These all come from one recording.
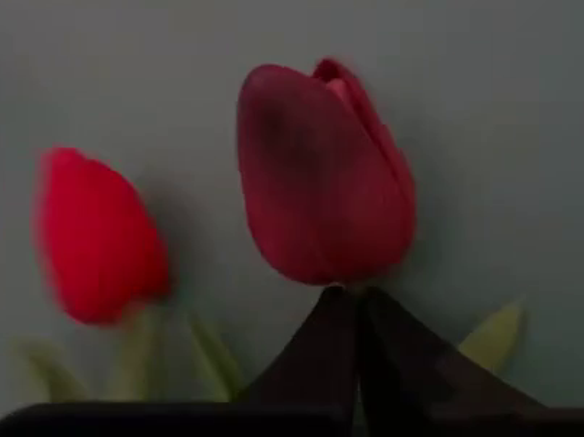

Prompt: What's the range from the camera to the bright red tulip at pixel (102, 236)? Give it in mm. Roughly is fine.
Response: Approx. 127 millimeters.

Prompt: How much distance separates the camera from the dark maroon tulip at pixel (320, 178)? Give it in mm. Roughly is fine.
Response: Approx. 93 millimeters.

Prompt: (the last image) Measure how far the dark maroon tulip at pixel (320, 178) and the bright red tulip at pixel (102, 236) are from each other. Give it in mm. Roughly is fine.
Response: Approx. 67 millimeters.

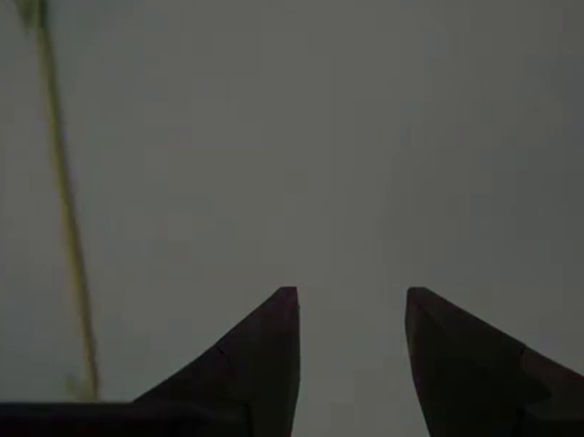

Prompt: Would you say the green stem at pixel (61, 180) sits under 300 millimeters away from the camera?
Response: Yep.

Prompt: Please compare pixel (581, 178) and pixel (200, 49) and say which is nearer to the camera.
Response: Pixel (581, 178).

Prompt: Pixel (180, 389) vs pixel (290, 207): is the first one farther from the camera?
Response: Nope.

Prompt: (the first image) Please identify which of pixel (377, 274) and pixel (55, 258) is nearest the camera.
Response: Pixel (377, 274).

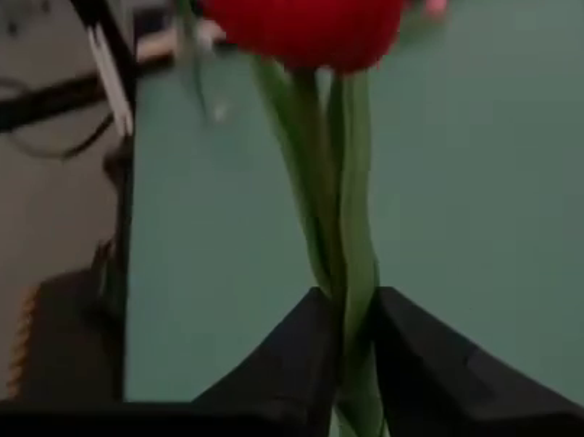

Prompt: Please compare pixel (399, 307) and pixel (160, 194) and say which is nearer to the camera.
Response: Pixel (399, 307).

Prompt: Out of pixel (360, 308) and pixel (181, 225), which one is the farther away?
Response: Pixel (181, 225).

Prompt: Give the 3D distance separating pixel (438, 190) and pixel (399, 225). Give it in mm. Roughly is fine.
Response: Approx. 60 millimeters.

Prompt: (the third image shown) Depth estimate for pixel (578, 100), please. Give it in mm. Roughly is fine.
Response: Approx. 520 millimeters.

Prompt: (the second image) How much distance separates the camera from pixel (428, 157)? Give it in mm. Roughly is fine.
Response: Approx. 156 millimeters.

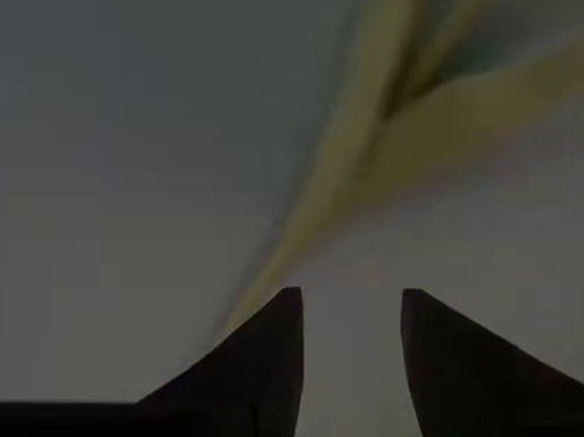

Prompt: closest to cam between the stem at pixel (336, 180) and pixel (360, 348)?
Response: The stem at pixel (336, 180).

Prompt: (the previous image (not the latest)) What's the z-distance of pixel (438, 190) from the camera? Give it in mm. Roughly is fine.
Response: Approx. 472 millimeters.

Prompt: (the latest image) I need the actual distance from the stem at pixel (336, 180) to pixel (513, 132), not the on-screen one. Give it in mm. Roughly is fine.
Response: Approx. 51 millimeters.

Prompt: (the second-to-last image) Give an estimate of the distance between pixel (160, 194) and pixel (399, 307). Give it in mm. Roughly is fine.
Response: Approx. 501 millimeters.

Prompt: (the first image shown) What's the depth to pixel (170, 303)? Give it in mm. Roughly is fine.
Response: Approx. 140 millimeters.

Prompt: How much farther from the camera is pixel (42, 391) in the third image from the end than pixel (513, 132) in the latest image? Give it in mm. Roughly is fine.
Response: 152 millimeters.

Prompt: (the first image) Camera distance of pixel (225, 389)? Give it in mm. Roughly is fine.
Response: Approx. 121 millimeters.

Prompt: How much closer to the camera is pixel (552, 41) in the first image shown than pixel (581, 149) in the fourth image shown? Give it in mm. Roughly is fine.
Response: 31 millimeters.

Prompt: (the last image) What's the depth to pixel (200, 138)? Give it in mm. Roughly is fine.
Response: Approx. 127 millimeters.

